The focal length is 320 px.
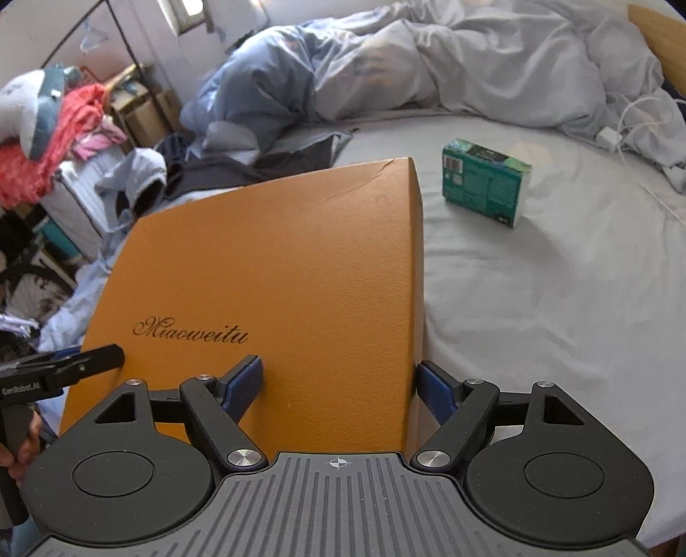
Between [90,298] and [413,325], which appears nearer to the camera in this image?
[413,325]

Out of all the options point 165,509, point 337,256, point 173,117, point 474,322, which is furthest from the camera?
point 173,117

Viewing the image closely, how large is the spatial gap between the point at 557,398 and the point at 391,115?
0.833 m

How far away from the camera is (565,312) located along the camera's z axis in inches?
13.14

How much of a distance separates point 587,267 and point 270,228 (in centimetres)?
42.8

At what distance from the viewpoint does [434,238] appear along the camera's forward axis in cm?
46.8

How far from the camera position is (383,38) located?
68.2 cm

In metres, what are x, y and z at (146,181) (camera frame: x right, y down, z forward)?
(-0.397, -0.220, 0.550)

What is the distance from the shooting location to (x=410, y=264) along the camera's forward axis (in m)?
0.145

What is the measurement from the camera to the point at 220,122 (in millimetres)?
725

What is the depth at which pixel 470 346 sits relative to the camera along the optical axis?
34.8 cm

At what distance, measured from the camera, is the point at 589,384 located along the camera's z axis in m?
0.272

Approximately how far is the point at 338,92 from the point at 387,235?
2.488ft

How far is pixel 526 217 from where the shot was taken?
1.470 ft

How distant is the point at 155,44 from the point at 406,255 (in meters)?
1.768

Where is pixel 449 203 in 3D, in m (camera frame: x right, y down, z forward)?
(0.183, -0.141, 0.505)

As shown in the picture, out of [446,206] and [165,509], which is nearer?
[165,509]

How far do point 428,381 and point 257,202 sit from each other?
0.161 meters

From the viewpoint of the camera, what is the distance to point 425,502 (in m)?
0.045

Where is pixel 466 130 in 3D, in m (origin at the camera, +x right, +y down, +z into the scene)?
(0.295, -0.368, 0.647)

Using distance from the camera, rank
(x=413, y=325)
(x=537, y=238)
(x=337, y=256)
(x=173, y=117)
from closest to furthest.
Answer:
1. (x=413, y=325)
2. (x=337, y=256)
3. (x=537, y=238)
4. (x=173, y=117)

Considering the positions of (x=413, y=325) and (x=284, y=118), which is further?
(x=284, y=118)

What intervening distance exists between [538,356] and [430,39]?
822 mm
